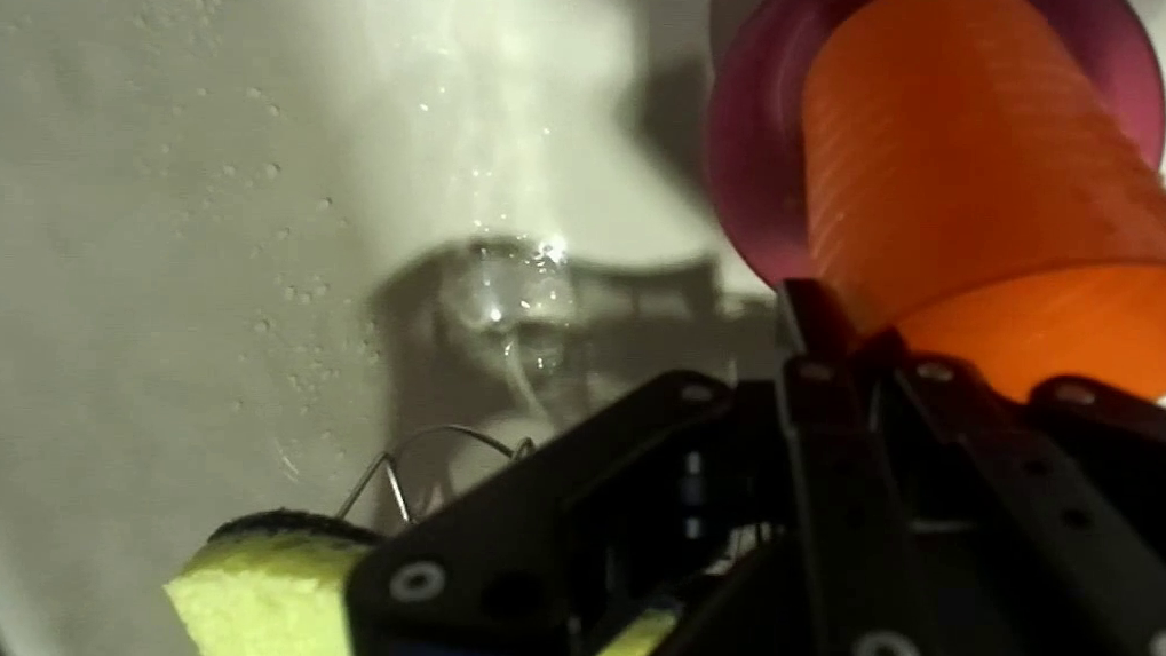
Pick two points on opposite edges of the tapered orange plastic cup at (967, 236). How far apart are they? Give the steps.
Actual size ≈ 6.1 cm
Opposite edges: (852, 320), (1117, 128)
Size in pixels = √((1117 - 852)² + (320 - 128)²) = 327 px
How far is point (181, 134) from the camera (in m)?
0.225
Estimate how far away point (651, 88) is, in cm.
28.0
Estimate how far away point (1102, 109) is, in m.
0.163
